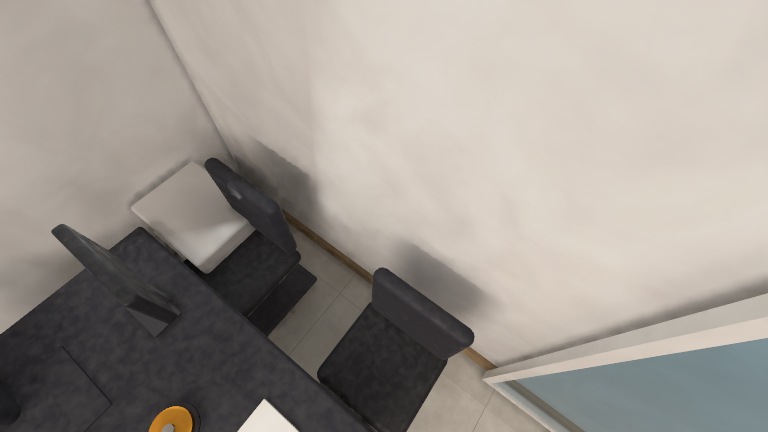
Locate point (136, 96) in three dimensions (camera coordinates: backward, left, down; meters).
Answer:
(-1.680, 1.234, -0.596)

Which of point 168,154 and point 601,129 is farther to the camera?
point 168,154

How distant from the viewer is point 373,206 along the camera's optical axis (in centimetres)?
158.6

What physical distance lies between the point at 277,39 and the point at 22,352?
1747mm

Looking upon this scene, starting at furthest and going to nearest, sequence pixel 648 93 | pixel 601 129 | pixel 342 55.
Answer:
pixel 342 55, pixel 601 129, pixel 648 93

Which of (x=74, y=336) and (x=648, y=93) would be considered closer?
(x=648, y=93)

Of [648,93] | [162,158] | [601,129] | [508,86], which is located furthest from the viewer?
[162,158]

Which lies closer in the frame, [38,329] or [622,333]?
[622,333]

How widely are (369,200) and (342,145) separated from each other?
12.33 inches

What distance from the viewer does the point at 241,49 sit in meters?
1.311

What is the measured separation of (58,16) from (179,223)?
1011 millimetres

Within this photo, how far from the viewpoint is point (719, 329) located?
28.43 inches

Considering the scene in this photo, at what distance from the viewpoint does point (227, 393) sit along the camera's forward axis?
1.439m

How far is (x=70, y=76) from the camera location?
1422mm

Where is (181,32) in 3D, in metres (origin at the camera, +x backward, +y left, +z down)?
(-1.527, 0.918, -0.832)

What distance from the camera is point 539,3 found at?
1.929 feet

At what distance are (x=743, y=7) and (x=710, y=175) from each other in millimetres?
288

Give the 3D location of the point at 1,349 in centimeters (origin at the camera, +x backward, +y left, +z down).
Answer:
(-148.1, 168.0, 58.6)

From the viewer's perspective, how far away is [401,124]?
1.043 metres

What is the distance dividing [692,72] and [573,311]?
0.888 meters

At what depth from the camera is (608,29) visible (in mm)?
554

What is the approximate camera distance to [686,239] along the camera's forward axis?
2.404 feet

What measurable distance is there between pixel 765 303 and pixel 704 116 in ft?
1.329
